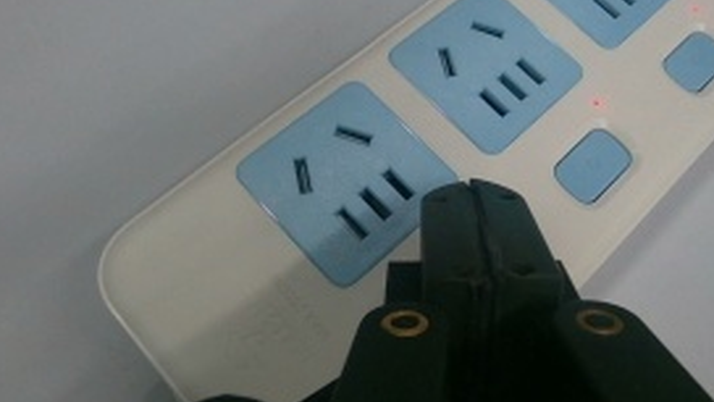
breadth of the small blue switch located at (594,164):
0.4 inches
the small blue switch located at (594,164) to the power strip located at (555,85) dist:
0.8 inches
